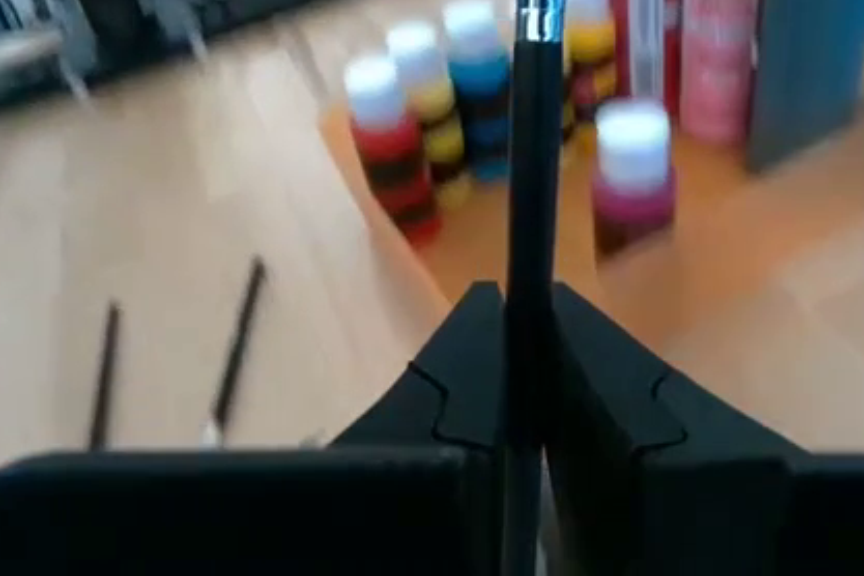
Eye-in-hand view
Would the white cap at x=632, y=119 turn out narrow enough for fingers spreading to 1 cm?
no

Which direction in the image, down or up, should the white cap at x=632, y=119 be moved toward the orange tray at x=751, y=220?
down

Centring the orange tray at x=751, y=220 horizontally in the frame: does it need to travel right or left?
left

